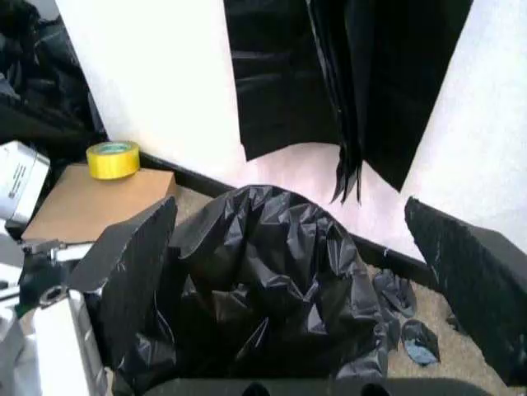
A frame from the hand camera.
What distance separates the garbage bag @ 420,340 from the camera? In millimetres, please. Estimated at 507 mm.
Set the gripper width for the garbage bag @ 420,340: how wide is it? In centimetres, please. Something like 6.7 cm.
